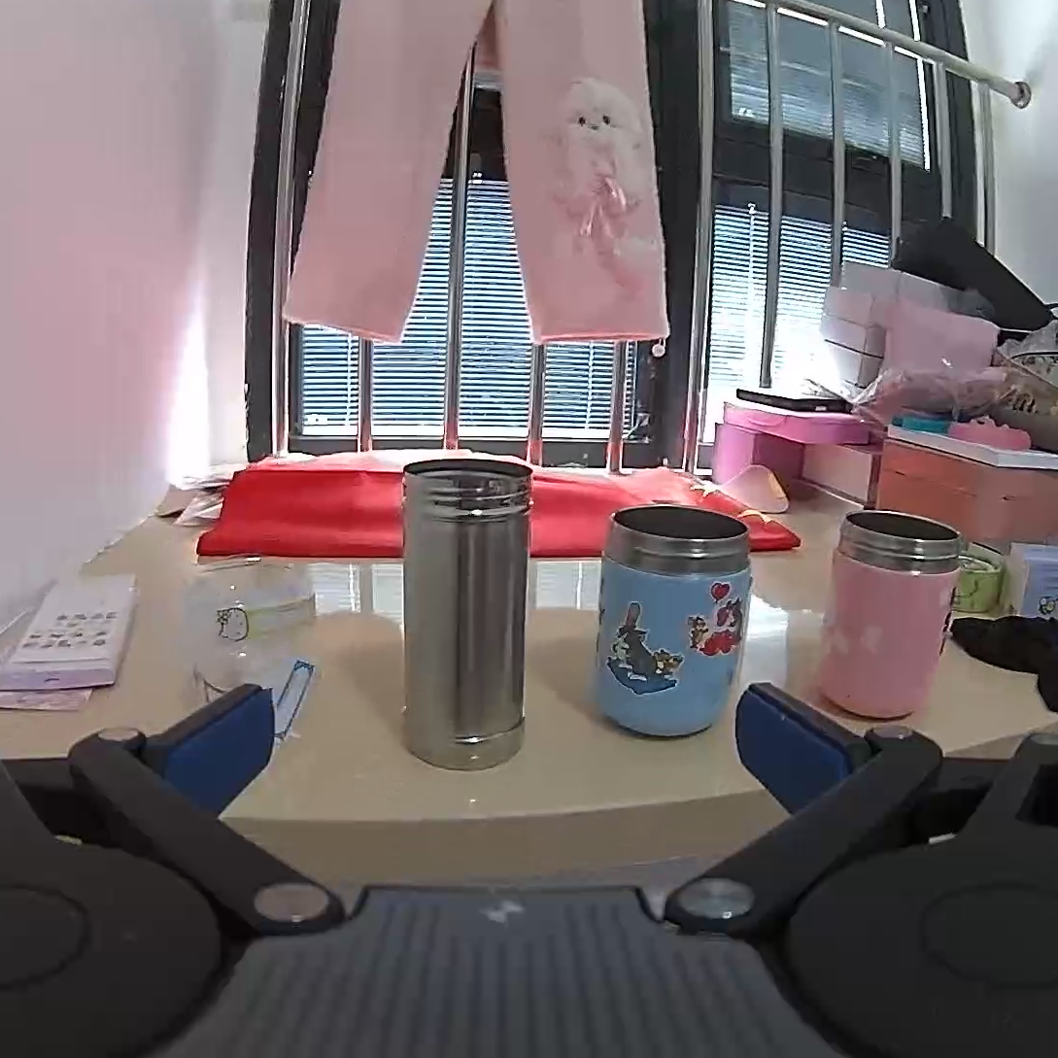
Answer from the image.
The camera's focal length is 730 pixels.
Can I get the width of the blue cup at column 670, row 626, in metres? 0.079
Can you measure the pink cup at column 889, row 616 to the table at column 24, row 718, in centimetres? 51.1
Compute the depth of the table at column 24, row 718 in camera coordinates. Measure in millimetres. 348
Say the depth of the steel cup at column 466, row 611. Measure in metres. 0.335
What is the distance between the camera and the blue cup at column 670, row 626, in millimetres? 355
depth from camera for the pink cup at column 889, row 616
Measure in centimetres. 37.4
